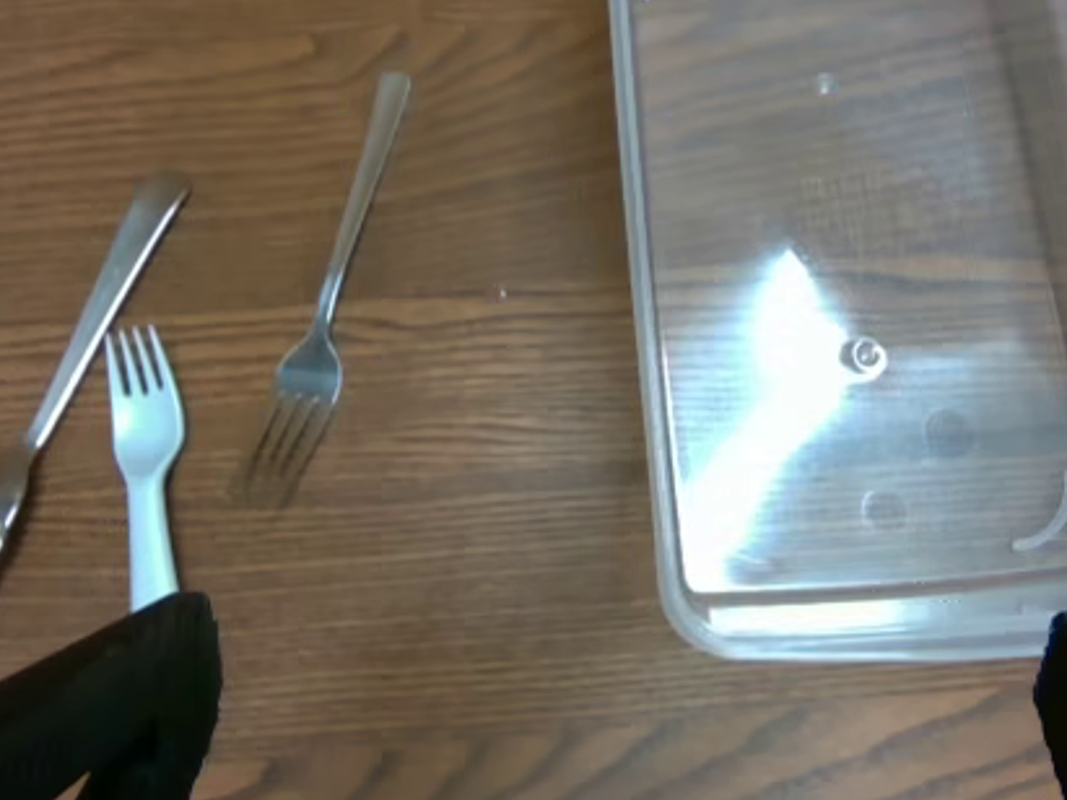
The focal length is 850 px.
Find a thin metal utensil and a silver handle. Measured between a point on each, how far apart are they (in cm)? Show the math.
Thin metal utensil: at (310, 370), depth ≈ 31.8 cm
Silver handle: at (159, 193), depth ≈ 33.5 cm
Offset in the image plane ≈ 9.7 cm
Depth offset = 33.5 - 31.8 = 1.7 cm
Straight-line distance = √(offset in the image plane² + depth offset²) = √(9.7² + 1.7²) = 9.8 cm
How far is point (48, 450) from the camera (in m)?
0.307
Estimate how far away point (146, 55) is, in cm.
35.4
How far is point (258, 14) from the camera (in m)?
0.361
